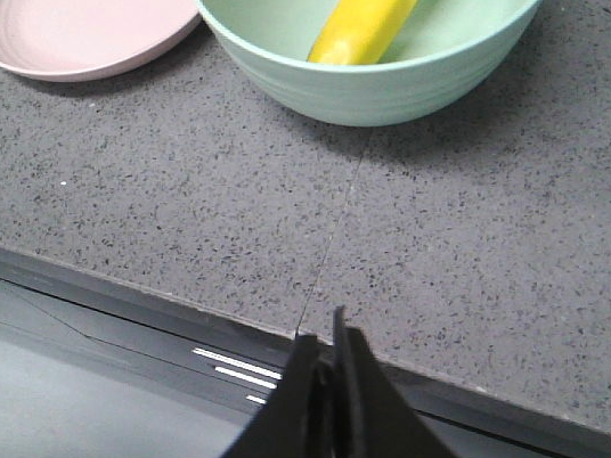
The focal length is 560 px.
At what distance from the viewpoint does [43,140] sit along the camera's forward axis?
0.379 meters

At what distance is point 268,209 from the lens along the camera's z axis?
0.333 m

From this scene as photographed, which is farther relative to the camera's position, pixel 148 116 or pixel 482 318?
pixel 148 116

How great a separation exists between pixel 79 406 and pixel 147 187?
0.978m

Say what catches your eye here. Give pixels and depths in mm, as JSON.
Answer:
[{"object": "banana", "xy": [368, 14], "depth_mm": 323}, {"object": "bowl", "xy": [380, 72], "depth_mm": 246}, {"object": "plate", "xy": [73, 18], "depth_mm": 428}]

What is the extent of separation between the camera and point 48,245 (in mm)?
341

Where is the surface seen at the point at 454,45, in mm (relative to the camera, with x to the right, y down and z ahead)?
(95, -118, 358)

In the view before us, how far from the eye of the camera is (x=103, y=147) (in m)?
0.370

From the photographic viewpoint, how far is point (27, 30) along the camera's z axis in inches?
16.75

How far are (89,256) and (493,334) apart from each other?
229 millimetres

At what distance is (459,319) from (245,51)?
17.1 cm

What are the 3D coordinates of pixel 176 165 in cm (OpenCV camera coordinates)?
(-8.1, -4.0, 35.6)

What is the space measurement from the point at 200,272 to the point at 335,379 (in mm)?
234

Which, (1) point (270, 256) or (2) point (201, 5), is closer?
(2) point (201, 5)

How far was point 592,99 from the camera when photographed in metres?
0.340

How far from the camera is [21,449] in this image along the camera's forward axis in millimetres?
1147

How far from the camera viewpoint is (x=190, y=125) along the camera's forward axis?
1.213ft

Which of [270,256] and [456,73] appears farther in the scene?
[270,256]
